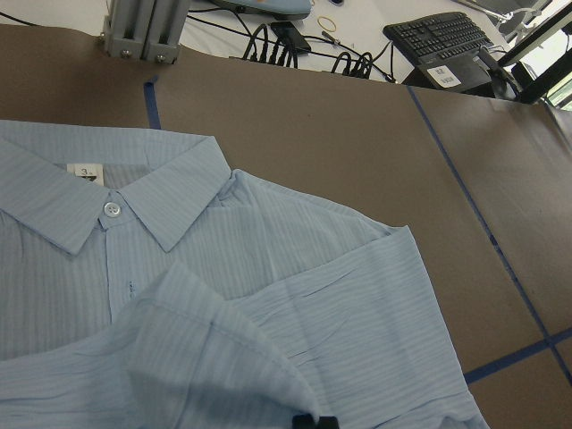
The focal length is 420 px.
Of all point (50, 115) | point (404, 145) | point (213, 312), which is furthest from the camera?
point (404, 145)

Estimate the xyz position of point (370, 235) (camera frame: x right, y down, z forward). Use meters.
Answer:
(0.087, 0.019, 0.433)

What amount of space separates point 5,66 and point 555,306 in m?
0.640

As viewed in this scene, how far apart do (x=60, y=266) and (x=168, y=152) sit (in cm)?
13.7

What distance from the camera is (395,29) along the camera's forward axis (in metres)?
0.938

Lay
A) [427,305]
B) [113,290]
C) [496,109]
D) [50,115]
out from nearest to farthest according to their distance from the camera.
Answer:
1. [113,290]
2. [50,115]
3. [427,305]
4. [496,109]

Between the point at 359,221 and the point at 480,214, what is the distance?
8.22 inches

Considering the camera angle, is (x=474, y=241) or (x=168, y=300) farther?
(x=474, y=241)

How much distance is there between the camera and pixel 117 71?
394mm

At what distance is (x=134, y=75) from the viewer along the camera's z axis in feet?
1.314

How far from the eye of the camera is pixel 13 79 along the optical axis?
0.341 meters

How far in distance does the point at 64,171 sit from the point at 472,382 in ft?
1.323

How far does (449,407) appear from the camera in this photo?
1.196 feet

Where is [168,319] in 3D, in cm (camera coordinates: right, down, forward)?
(-6.1, 5.3, 21.7)

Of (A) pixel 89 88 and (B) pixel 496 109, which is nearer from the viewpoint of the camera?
(A) pixel 89 88

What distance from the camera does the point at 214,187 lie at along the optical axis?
37.7cm

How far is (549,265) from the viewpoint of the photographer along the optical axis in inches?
21.91

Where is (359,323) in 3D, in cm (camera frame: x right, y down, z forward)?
(6.5, 9.5, 37.1)

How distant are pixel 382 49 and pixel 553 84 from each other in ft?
1.104

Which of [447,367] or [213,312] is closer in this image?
[213,312]

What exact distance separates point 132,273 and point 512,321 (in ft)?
1.332

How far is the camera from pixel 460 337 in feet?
1.367

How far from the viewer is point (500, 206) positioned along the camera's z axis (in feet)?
1.898
